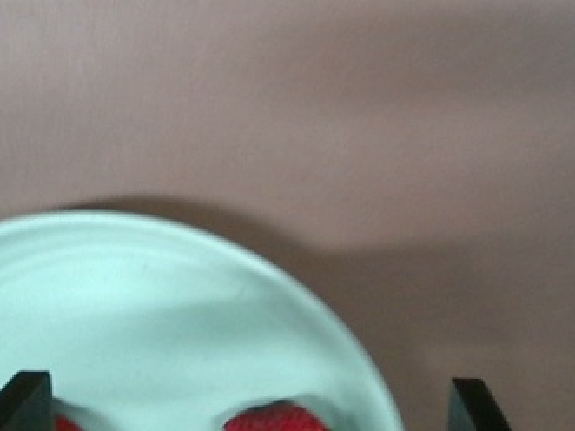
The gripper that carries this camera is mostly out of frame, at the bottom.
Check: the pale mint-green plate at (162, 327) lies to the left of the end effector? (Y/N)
Y

